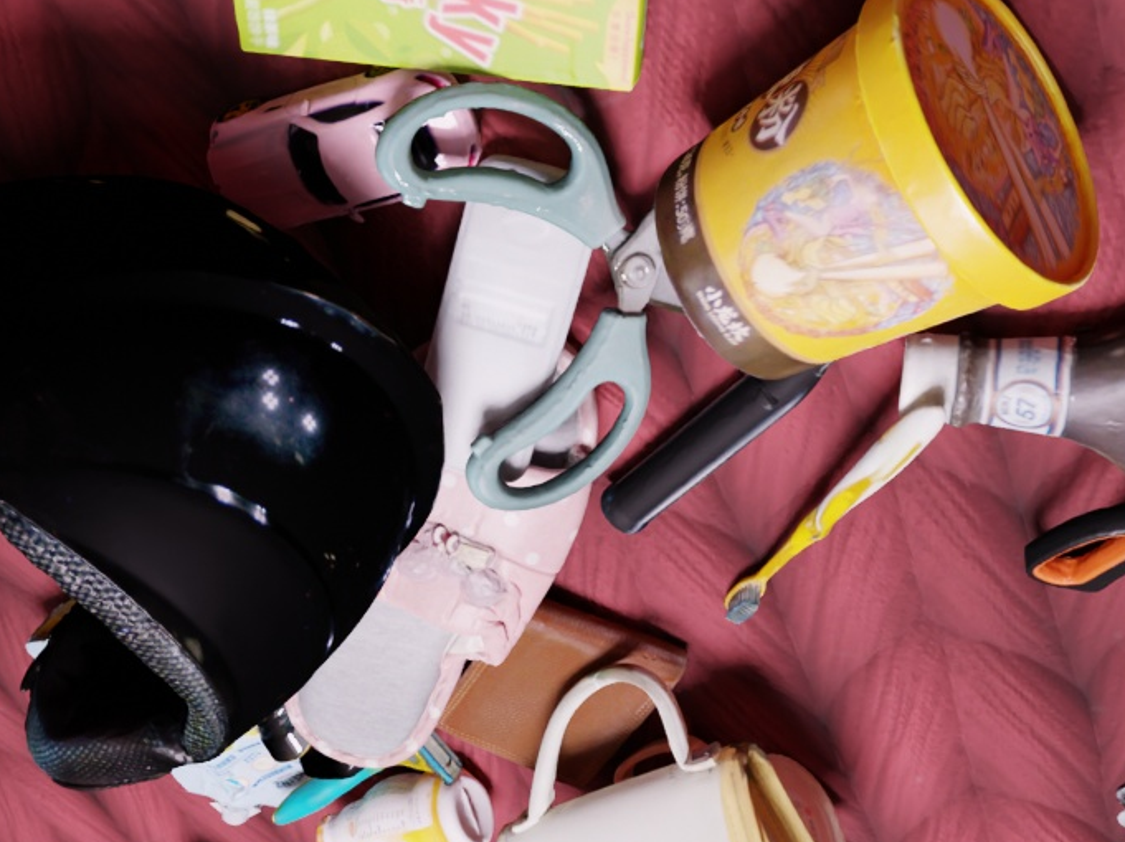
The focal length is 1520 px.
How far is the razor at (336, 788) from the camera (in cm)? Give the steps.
Edges: (274, 812), (460, 763)
Real size across the view ~ 11.3 cm
Size in the image = sqrt((460 - 274)**2 + (812 - 763)**2) = 192 px
Depth = focal length * real size / size in the image = 1520 * 11.3 / 192 = 89.5 cm
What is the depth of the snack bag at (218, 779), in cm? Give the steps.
Edges: (44, 620), (280, 806)
Real size across the view ~ 17.8 cm
Size in the image = sqrt((280 - 44)**2 + (806 - 620)**2) = 300 px
Depth = focal length * real size / size in the image = 1520 * 17.8 / 300 = 90.2 cm
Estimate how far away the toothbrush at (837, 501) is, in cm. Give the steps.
Edges: (726, 618), (940, 404)
Real size across the view ~ 13.4 cm
Size in the image = sqrt((940 - 726)**2 + (618 - 404)**2) = 303 px
Depth = focal length * real size / size in the image = 1520 * 13.4 / 303 = 67.2 cm
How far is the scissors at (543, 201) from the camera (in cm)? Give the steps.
Edges: (470, 81), (584, 488)
Real size across the view ~ 17.0 cm
Size in the image = sqrt((584 - 470)**2 + (488 - 81)**2) = 423 px
Depth = focal length * real size / size in the image = 1520 * 17.0 / 423 = 61.1 cm
